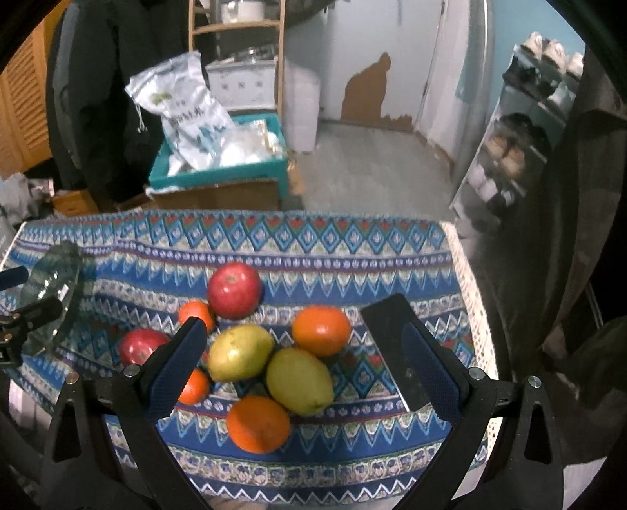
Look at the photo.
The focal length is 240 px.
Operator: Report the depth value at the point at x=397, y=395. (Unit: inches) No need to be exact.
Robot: Close to 10 in.
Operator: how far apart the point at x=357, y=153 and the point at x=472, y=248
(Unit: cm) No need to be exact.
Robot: Somewhere around 81 cm.
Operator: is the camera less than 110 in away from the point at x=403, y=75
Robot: yes
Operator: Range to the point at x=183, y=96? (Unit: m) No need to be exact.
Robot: Looks like 0.50 m.
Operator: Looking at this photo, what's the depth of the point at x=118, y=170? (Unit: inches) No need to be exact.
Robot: I'd say 23 in.
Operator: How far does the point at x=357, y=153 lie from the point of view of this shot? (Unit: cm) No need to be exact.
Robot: I'd estimate 126 cm.
